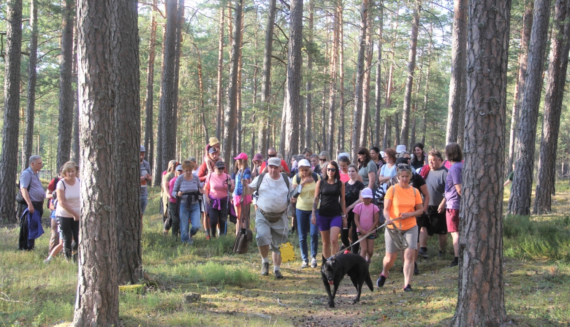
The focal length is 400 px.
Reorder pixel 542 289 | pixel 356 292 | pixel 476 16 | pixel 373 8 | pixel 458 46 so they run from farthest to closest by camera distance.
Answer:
pixel 373 8, pixel 458 46, pixel 356 292, pixel 542 289, pixel 476 16

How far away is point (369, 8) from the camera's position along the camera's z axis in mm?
19094

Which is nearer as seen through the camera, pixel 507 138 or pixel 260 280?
pixel 260 280

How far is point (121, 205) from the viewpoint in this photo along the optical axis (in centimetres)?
599

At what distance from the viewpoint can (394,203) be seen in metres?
6.07

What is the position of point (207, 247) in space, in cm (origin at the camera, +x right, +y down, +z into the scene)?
(-180, 194, 920)

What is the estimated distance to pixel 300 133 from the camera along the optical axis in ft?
112

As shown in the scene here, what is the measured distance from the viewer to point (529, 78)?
10.8m

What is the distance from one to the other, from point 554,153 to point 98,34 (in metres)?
13.6

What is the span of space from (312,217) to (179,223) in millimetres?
3961

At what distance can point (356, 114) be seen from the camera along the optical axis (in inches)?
777

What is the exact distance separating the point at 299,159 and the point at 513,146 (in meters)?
19.9

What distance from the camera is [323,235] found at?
24.5 ft

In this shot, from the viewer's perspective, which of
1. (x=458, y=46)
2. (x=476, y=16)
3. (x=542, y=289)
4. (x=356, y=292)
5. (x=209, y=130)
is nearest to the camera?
(x=476, y=16)

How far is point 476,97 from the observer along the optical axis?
4117mm

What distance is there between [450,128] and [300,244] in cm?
635

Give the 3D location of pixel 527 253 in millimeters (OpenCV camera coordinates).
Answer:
(4145, 1538, 6801)

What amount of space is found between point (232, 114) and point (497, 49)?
11.7 metres

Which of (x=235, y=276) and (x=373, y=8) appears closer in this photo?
(x=235, y=276)

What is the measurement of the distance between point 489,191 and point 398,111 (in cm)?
2897

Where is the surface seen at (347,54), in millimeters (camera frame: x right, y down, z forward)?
(5870, -10161, 37094)

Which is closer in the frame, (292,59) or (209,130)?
(292,59)

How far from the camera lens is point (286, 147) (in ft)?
39.6
